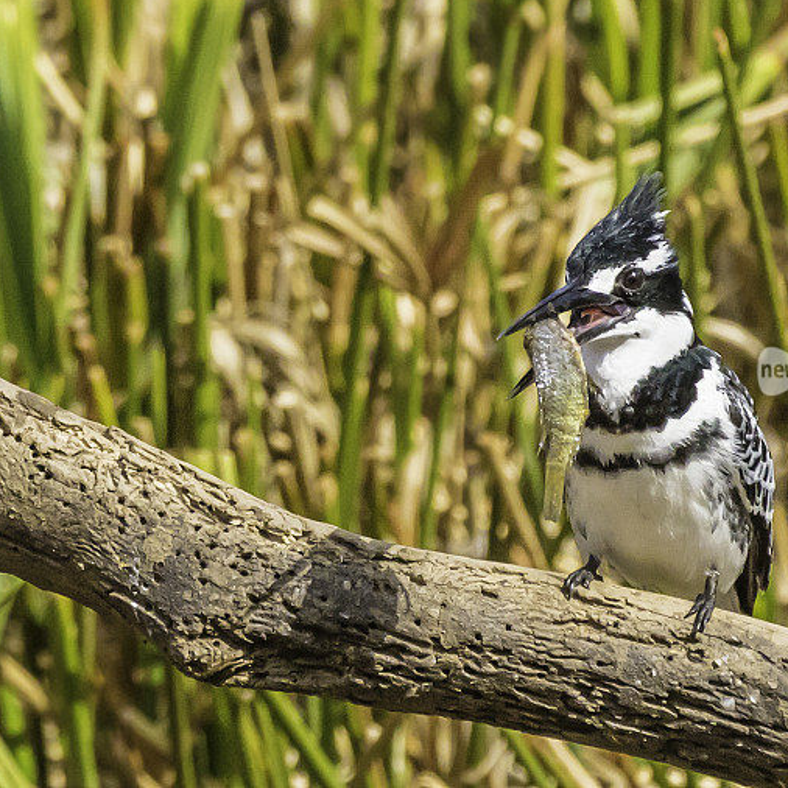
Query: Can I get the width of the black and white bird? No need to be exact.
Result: Around 7 cm, I'd say.
